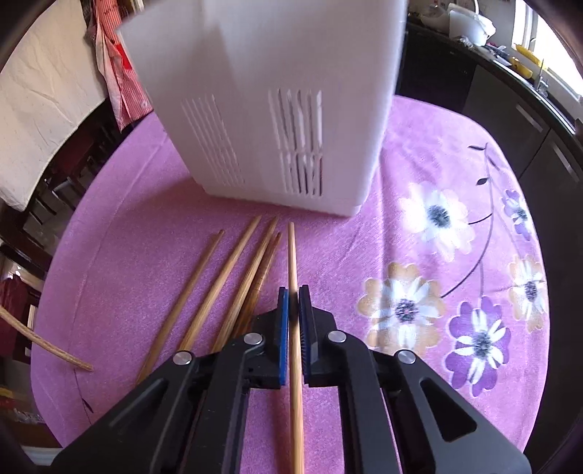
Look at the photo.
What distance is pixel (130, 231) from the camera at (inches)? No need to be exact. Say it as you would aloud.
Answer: Seven inches.
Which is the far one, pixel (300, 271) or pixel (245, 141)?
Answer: Pixel (300, 271).
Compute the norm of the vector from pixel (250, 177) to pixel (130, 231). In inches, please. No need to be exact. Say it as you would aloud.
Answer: Five inches.
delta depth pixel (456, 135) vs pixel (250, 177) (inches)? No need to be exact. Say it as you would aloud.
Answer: Two inches.
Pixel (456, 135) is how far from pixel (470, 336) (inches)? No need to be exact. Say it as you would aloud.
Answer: Ten inches.
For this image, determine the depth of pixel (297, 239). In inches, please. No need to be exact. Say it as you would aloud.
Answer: Six inches.
